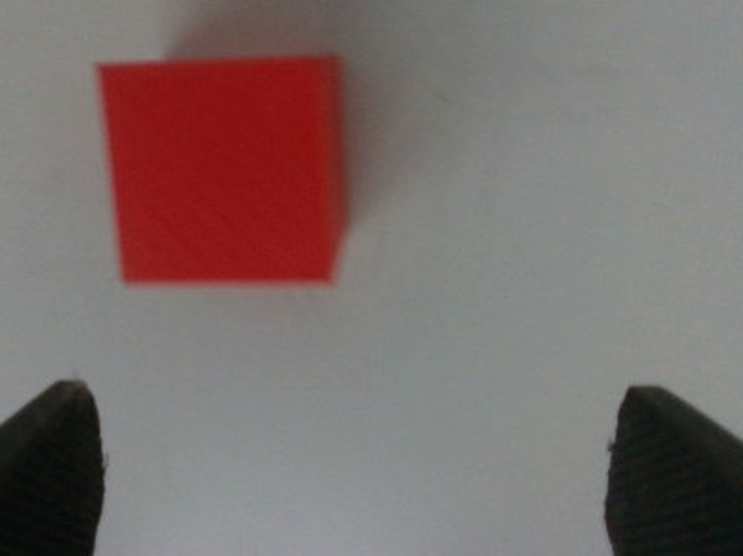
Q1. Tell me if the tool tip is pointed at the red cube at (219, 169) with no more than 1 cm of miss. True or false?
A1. False.

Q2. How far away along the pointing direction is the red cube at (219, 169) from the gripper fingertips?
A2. Around 71 mm.

